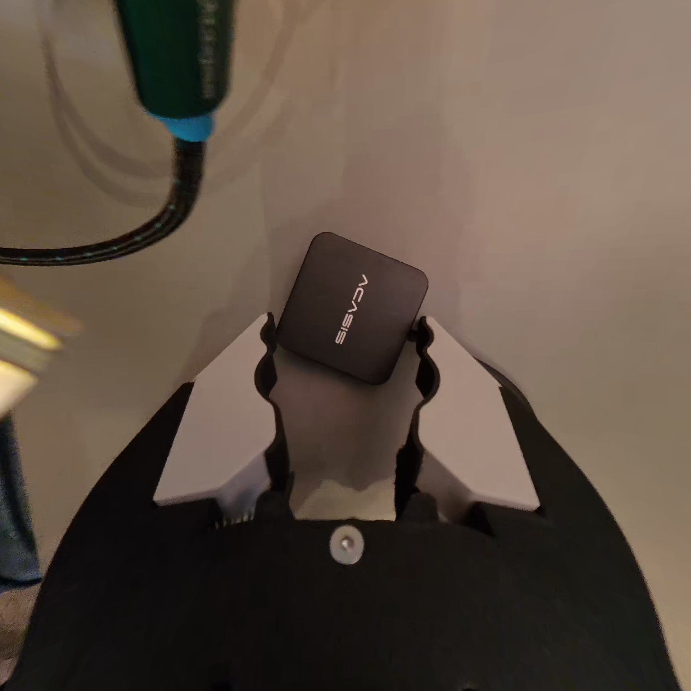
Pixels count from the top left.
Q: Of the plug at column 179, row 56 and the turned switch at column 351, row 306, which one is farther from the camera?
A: Given the turned switch at column 351, row 306 and the plug at column 179, row 56, the farther one from the lens is the turned switch.
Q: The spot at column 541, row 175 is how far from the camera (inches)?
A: Seen from the camera, the spot at column 541, row 175 lies at a depth of 5.6 in.
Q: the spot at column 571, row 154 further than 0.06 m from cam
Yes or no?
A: yes
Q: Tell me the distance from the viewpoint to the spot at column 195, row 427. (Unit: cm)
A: The camera is separated from the spot at column 195, row 427 by 7.5 cm.
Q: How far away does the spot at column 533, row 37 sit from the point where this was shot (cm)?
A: The spot at column 533, row 37 sits 13.9 cm from the camera.
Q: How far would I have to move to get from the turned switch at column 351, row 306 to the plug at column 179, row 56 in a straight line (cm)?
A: A straight line from the turned switch at column 351, row 306 to the plug at column 179, row 56 would be 9.7 cm long.
